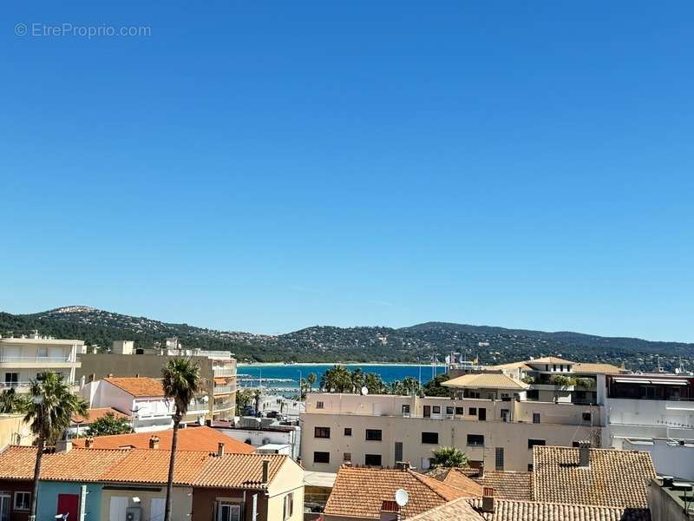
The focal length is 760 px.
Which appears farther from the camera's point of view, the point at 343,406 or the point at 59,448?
the point at 343,406

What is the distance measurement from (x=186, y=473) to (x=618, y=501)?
69.2 feet

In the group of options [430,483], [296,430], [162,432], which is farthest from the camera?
[296,430]

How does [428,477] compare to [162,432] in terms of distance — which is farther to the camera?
[162,432]

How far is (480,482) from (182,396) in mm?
18612

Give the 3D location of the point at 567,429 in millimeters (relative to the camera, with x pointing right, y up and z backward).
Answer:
(20429, -15613, -70625)

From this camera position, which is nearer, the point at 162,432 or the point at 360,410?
the point at 162,432

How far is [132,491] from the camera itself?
129 ft

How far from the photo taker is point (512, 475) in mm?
45625

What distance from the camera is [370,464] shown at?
74500 mm

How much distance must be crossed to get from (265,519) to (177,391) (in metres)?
10.3

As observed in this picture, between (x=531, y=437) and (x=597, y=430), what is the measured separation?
6317 mm

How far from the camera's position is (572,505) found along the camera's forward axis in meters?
27.2

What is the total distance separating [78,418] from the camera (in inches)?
2800

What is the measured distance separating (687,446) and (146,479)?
31.4 m

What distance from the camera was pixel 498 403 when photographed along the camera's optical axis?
248 ft

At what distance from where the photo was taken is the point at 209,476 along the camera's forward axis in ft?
129

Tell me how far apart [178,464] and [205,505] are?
3.41 metres

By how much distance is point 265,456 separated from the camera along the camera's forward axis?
40688mm

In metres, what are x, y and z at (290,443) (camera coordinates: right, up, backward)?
(-4.37, -14.04, -58.69)

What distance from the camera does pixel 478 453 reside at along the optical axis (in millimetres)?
72750

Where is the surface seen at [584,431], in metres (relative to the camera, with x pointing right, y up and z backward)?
(21.60, -15.52, -69.50)

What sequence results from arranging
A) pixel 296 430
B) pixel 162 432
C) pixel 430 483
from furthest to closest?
pixel 296 430, pixel 162 432, pixel 430 483
